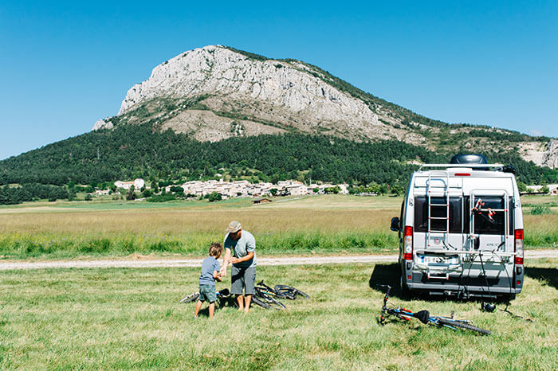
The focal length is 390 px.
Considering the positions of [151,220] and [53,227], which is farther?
[151,220]

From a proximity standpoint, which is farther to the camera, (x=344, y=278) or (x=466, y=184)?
(x=344, y=278)

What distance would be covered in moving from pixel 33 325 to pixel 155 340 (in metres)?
2.39

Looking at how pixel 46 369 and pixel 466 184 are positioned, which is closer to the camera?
pixel 46 369

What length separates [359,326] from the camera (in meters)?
6.51

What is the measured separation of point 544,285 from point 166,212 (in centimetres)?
5897

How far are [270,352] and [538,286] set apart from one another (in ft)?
26.9

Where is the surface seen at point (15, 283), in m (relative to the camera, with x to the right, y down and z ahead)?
(-7.36, 2.73, 10.88)

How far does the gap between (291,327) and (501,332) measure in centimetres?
337

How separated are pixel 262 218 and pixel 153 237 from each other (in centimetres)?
1371

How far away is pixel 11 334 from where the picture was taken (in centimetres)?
599

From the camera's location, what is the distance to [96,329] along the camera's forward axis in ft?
20.5

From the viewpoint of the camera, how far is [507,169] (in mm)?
10250

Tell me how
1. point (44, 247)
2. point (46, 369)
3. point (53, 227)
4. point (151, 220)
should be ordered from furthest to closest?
point (151, 220) > point (53, 227) > point (44, 247) > point (46, 369)

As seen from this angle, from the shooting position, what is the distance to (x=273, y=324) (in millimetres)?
6691

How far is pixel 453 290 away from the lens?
8047mm

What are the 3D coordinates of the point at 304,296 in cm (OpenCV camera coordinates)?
(57, 253, 888)

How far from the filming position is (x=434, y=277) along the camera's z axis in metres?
8.07

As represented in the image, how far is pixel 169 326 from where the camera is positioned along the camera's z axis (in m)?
6.44

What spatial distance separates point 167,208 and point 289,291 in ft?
232

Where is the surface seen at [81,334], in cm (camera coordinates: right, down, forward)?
(-303, 230, 599)

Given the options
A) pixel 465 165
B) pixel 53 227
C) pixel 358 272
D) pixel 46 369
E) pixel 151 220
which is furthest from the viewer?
pixel 151 220

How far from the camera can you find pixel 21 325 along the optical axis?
21.3ft
